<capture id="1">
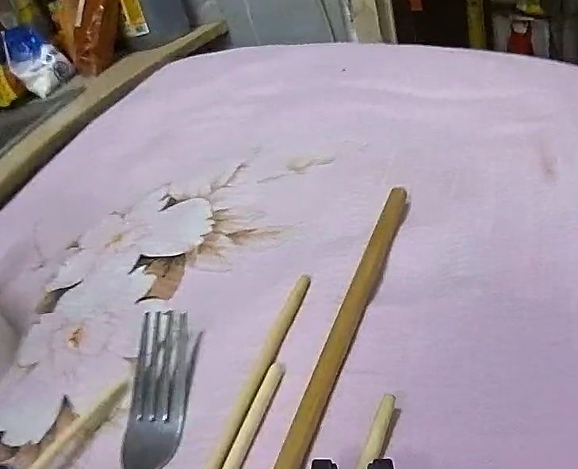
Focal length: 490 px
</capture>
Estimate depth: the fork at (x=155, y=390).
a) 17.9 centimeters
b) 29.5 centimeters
a
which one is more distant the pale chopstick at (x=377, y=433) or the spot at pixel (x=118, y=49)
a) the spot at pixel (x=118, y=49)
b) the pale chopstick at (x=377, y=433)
a
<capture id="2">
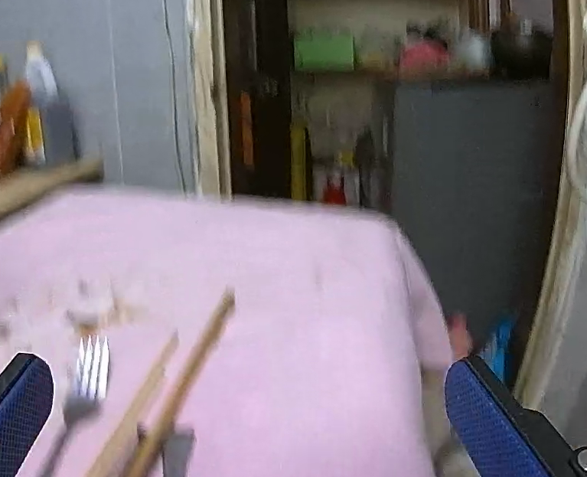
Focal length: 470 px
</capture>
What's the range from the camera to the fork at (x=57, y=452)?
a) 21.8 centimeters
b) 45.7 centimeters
a
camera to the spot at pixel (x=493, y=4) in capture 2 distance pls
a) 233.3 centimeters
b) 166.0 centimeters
b
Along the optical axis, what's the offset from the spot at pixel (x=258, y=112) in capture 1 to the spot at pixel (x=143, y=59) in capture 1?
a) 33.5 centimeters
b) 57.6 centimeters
a
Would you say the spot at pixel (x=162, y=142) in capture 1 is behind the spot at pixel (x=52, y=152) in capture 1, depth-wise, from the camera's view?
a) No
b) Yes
a
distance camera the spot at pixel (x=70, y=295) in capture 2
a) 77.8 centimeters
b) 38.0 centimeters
b
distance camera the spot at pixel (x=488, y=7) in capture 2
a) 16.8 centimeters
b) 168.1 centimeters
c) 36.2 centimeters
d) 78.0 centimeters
b
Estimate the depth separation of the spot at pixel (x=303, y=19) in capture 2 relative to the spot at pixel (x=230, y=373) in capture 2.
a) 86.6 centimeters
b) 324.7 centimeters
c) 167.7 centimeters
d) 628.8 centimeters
c
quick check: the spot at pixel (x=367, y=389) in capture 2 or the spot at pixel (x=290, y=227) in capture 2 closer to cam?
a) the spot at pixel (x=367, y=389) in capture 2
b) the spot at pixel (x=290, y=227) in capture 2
a
